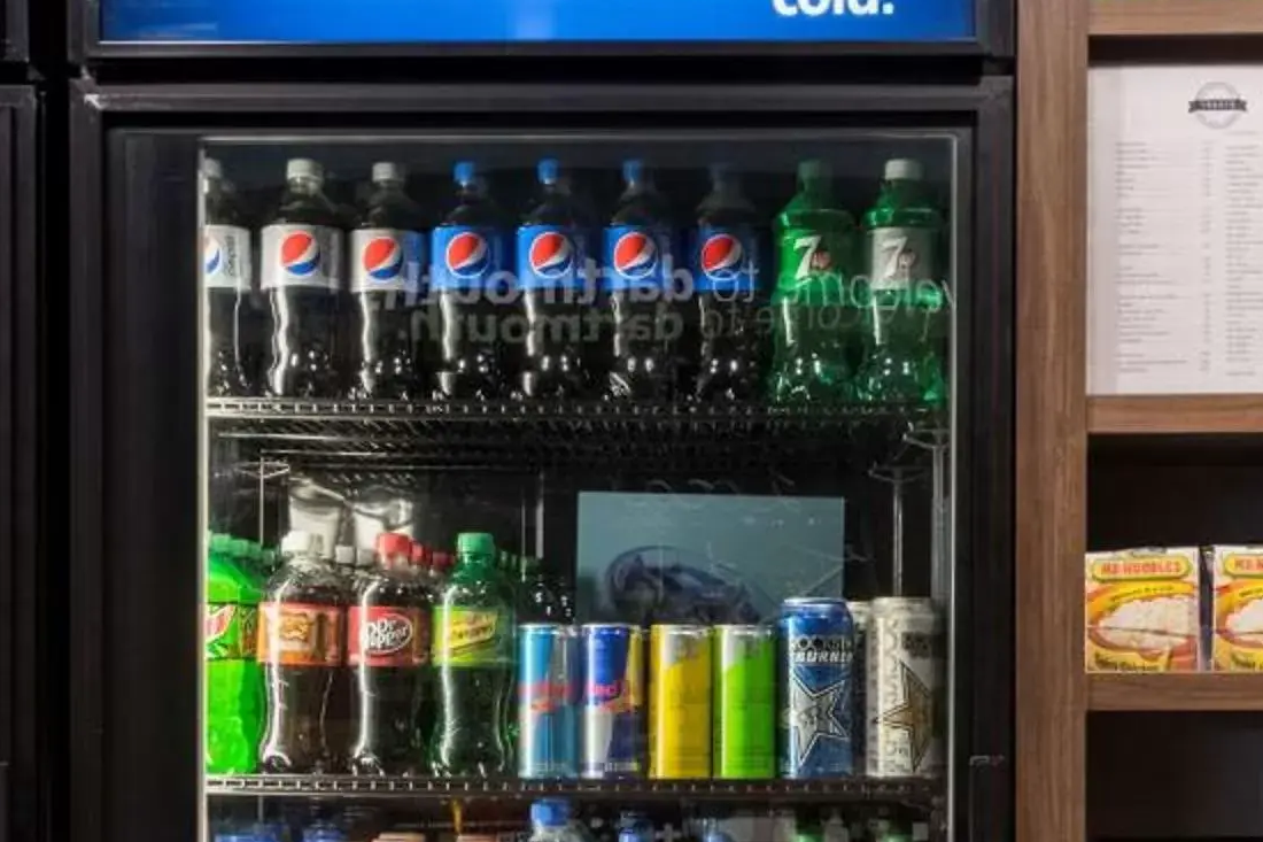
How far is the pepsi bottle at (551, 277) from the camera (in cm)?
212.7
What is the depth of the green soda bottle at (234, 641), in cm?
209.4
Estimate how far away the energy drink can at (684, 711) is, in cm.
212.7
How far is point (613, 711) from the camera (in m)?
2.12
